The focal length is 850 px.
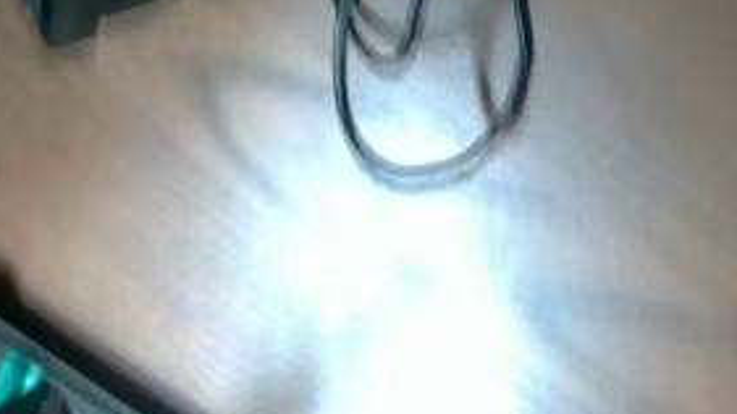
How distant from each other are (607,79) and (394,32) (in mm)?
97

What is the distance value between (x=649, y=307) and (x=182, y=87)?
0.245m

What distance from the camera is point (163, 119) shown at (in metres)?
0.437

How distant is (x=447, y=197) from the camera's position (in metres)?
0.390

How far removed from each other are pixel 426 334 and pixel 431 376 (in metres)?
0.021

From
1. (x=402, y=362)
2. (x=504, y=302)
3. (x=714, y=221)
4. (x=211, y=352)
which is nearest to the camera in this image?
(x=714, y=221)

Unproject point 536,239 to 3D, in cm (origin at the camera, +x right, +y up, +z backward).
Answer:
(7.6, -1.5, -37.9)

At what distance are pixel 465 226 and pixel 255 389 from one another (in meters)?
0.146

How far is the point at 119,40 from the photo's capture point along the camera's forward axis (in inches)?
17.14

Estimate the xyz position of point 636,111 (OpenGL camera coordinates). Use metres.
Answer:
(0.114, 0.040, -0.349)

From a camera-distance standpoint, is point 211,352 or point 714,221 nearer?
point 714,221

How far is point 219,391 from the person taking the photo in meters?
0.462

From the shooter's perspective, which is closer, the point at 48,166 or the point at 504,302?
the point at 504,302

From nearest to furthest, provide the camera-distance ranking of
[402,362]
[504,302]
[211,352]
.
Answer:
[504,302] < [402,362] < [211,352]

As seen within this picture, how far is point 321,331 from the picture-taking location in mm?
432

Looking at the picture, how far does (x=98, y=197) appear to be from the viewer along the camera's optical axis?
0.462 metres

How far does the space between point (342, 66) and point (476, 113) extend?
6.7 cm

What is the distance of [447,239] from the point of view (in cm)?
39.5

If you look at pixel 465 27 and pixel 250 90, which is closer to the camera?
pixel 465 27

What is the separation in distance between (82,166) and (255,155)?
10.0 cm

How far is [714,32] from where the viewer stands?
0.329 meters

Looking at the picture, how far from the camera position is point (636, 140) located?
0.352 meters

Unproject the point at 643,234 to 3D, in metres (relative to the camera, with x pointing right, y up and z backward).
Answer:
(0.120, -0.012, -0.360)
